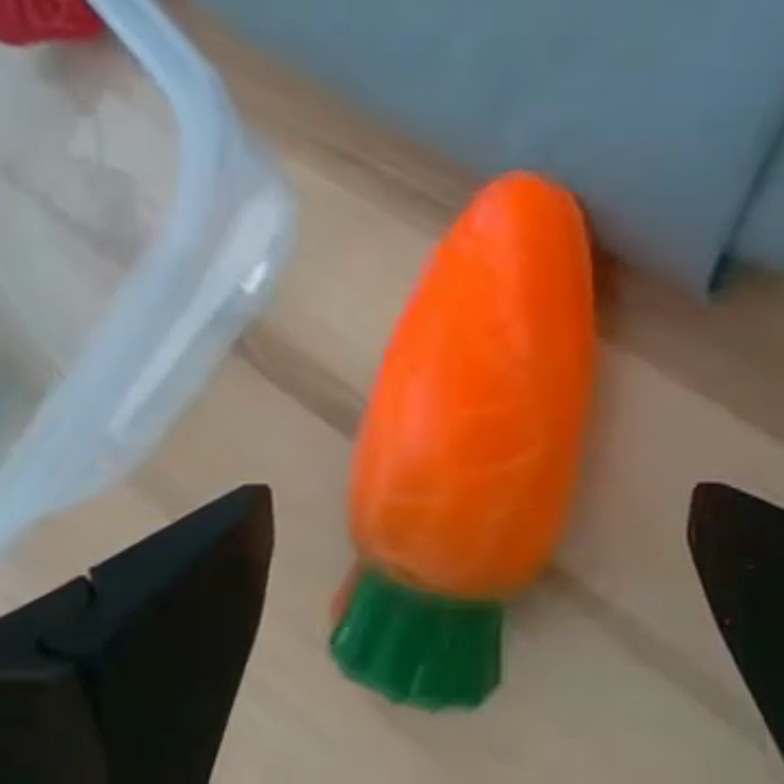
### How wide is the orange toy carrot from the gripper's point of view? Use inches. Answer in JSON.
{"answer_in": 1.4}

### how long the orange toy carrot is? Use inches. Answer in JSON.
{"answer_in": 3.6}

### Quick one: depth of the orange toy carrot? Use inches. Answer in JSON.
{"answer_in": 4.4}

